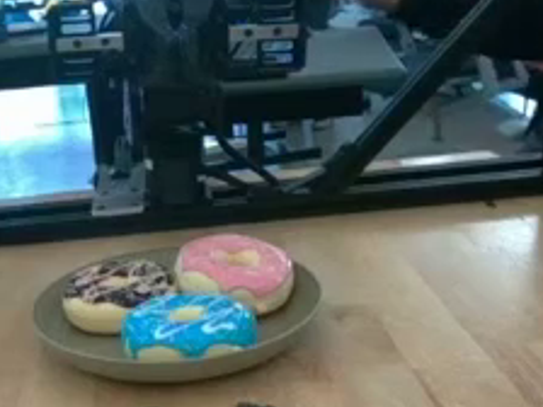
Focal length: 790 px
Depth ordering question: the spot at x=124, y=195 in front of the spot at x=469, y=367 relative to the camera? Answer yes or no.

No

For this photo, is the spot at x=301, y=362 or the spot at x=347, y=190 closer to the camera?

spot at x=301, y=362

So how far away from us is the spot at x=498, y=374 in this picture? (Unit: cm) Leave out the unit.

44.6

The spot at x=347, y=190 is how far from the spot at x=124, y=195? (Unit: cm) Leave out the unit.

20.6

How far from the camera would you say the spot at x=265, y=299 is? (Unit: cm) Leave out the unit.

49.5

